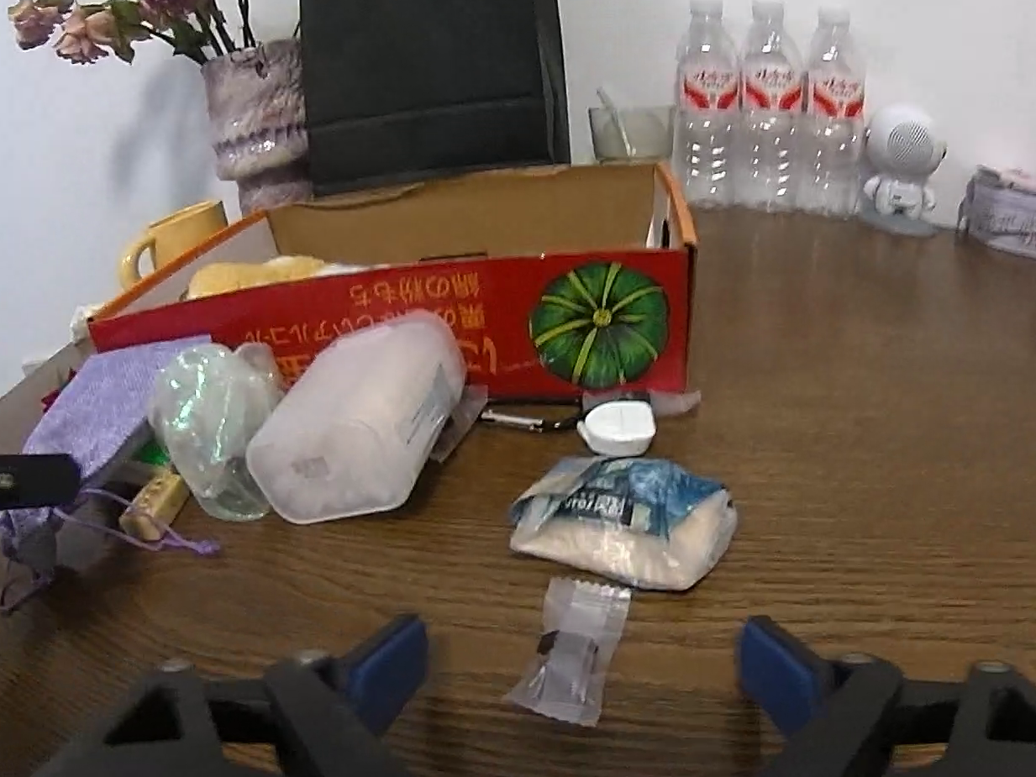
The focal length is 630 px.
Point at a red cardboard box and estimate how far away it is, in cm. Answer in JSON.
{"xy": [502, 317], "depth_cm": 25.9}
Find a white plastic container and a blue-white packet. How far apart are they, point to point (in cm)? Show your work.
White plastic container: at (359, 433), depth ~ 19.7 cm
Blue-white packet: at (629, 522), depth ~ 19.1 cm
Offset across the image ~ 9.3 cm
Depth offset = 19.7 - 19.1 = 0.6 cm
Distance = sqrt(offset across the image**2 + depth offset**2) = sqrt(9.3**2 + 0.6**2) = 9.3 cm
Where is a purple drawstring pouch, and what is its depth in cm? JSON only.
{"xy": [92, 396], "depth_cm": 23.2}
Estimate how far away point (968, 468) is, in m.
0.23
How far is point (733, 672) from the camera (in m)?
0.17
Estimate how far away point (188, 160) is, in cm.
66.0
